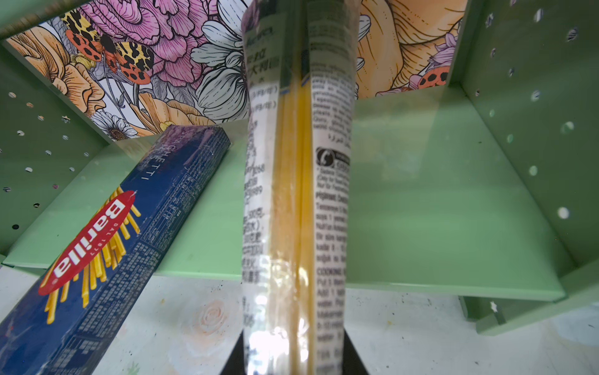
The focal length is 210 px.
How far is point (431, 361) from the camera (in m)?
0.191
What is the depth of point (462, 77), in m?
0.206
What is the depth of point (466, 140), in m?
0.170
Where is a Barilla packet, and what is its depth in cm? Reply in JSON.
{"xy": [61, 326], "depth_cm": 12.7}
